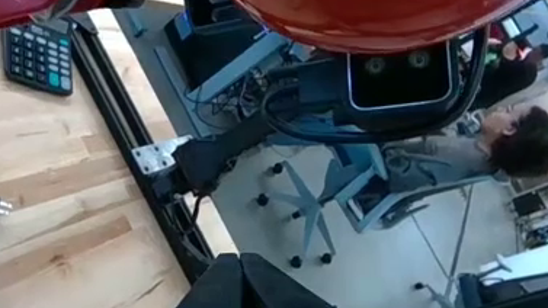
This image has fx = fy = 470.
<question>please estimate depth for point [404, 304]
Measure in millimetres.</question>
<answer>~3571 millimetres</answer>
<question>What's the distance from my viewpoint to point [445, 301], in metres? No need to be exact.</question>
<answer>~3.96 metres</answer>
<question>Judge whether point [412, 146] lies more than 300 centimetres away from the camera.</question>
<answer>no</answer>
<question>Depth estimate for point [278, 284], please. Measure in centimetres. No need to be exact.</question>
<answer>~9 centimetres</answer>
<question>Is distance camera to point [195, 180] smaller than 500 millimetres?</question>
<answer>no</answer>
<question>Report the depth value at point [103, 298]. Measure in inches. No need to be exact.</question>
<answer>~25 inches</answer>
